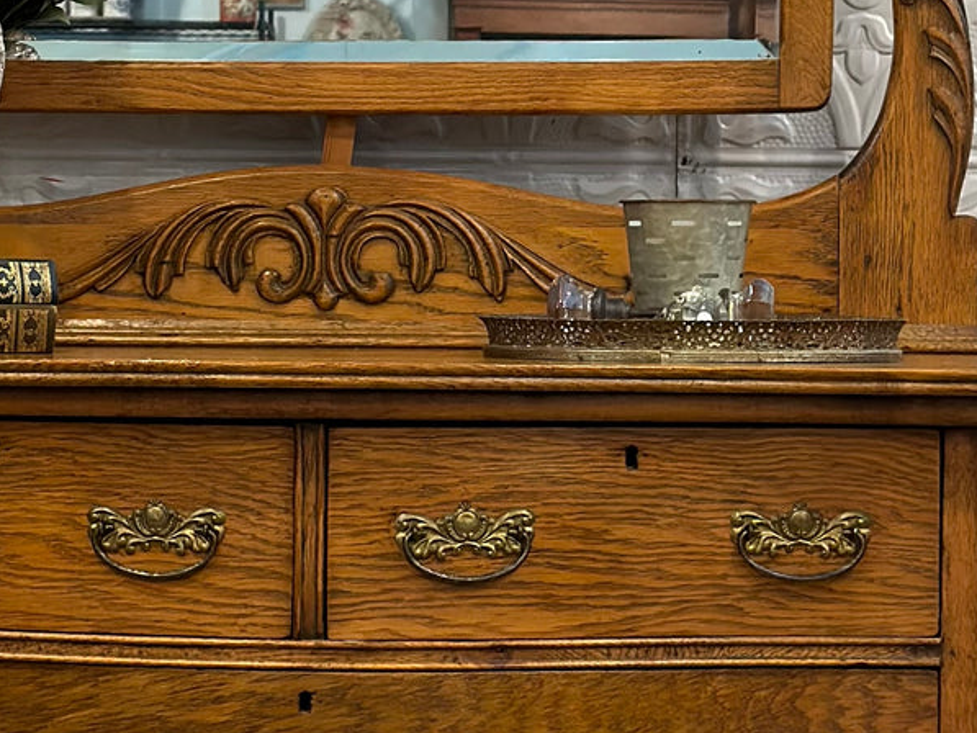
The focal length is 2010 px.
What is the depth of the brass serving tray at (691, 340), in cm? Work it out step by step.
Edge pixels: (485, 340), (899, 340)
Real span ~ 37.0 cm
Span in the image = 899 - 485 = 414 px
Distance from the camera = focal length * real span / span in the image = 2010 * 37.0 / 414 = 179.6 cm
